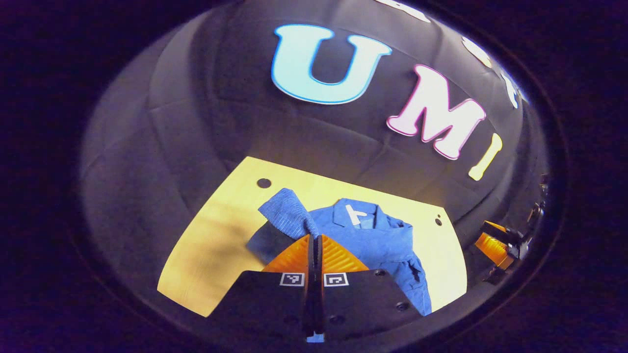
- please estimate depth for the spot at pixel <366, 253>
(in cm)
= 38.1
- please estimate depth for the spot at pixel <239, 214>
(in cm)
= 42.1
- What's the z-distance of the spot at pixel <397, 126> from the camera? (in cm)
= 44.1
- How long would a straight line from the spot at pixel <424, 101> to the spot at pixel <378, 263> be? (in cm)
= 57.5
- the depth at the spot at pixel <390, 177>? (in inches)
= 24.4
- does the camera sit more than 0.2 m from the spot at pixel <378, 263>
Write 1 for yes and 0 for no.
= 1
